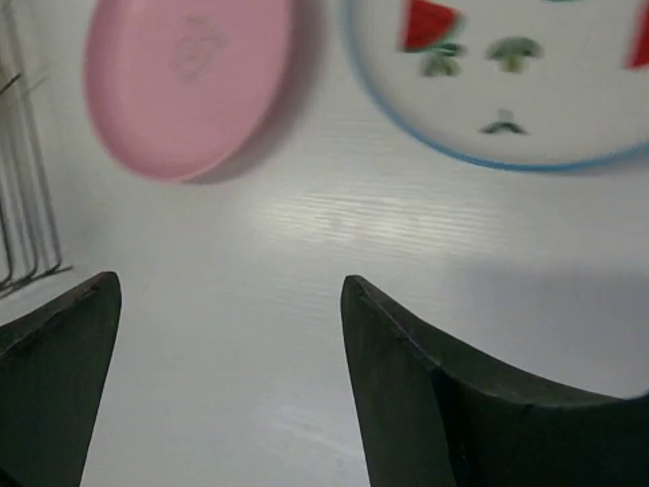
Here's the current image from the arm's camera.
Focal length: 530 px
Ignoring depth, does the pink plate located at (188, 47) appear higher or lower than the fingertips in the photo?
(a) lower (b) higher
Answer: (b)
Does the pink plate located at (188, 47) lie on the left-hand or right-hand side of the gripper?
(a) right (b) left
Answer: (b)
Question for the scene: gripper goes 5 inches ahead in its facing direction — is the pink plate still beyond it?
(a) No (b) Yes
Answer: (b)
